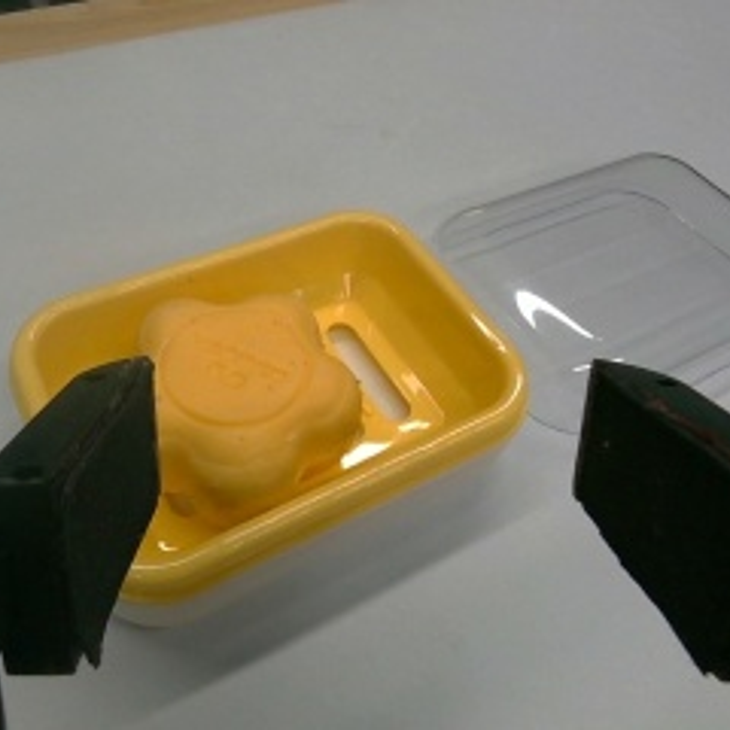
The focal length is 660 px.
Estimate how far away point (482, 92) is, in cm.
33.9
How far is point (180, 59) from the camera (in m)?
0.334
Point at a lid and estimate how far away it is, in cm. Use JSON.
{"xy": [618, 266], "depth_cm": 26.8}
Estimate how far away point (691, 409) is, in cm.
8.3
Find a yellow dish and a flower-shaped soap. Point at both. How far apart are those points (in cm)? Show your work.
Yellow dish: at (445, 387), depth ≈ 20.6 cm
Flower-shaped soap: at (257, 396), depth ≈ 16.1 cm
Difference in the image plane ≈ 5.5 cm
Depth difference = 20.6 − 16.1 = 4.5 cm
Distance = √(difference in the image plane² + depth difference²) = √(5.5² + 4.5²) = 7.1 cm
